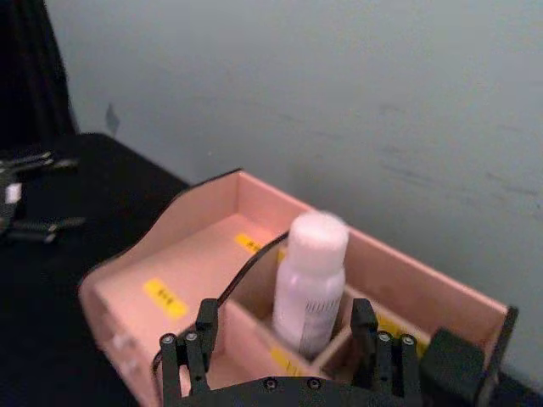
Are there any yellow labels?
Yes, there are several yellow labels.

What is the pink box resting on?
A black surface

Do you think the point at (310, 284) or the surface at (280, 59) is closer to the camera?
point at (310, 284)

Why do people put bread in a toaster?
They do it to make the bread warm, brown and crisp.

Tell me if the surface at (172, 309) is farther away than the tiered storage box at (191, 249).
No

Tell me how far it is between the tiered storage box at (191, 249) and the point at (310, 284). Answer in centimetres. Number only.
17.0

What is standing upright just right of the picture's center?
It is a white bottle with a white cap.

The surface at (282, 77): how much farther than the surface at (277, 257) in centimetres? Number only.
11.1

